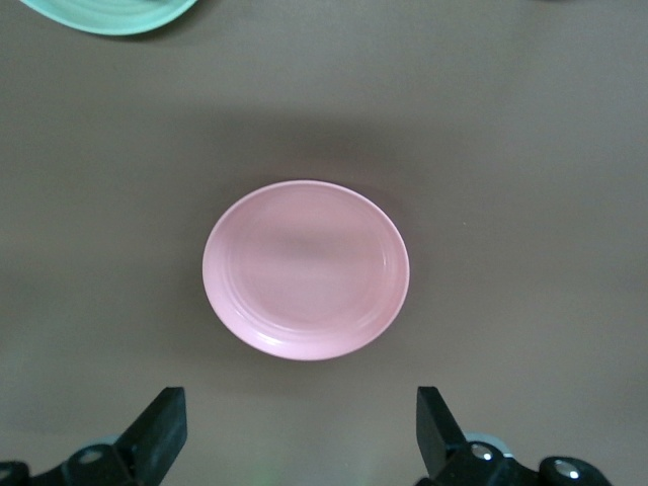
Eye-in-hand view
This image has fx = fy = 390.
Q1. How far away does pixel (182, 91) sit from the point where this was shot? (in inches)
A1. The camera is 12.8 inches from pixel (182, 91).

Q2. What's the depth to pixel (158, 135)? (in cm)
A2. It's about 34.1 centimeters away.

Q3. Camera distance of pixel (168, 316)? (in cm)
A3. Roughly 42.4 centimeters.

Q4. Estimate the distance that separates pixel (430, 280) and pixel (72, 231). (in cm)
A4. Straight line: 36.1 centimeters.

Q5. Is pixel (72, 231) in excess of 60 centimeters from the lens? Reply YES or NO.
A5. NO

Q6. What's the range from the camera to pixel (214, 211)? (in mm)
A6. It's 373 millimeters away.

